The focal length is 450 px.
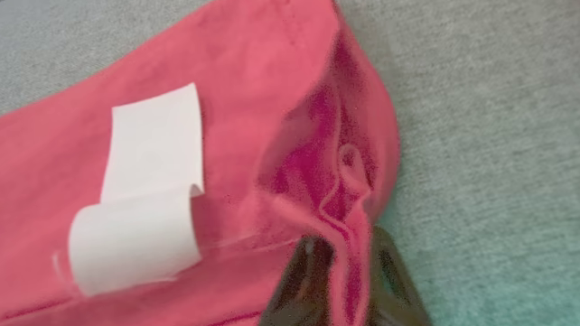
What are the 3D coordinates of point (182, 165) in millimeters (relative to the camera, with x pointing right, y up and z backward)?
(-27, -1, -120)

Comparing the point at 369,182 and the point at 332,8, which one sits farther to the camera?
the point at 332,8

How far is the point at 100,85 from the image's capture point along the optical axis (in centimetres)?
14.8

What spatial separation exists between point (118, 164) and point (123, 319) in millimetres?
43

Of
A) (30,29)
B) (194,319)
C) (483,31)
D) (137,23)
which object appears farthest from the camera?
(30,29)

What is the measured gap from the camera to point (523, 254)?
85 mm

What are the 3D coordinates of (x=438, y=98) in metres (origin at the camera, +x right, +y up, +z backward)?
(0.038, 0.017, -0.113)

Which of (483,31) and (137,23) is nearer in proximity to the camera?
(483,31)

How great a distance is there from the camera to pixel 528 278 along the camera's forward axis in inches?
3.24

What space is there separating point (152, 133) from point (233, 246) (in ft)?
0.148

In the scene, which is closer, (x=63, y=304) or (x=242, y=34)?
(x=63, y=304)

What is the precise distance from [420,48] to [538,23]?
0.032 m

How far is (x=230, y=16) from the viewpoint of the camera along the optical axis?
14.2 centimetres

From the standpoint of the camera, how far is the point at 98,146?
134 mm

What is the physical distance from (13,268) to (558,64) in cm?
14.7

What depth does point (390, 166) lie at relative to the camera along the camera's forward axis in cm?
10.4

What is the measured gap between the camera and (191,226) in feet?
0.326

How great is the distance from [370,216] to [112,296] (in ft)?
0.203

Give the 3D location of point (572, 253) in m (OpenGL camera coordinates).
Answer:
(0.056, -0.018, -0.082)

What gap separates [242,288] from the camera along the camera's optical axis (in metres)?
0.100

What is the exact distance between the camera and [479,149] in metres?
0.101

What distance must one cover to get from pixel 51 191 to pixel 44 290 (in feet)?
0.101

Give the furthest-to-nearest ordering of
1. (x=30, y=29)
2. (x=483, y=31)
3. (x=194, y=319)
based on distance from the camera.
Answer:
(x=30, y=29), (x=483, y=31), (x=194, y=319)
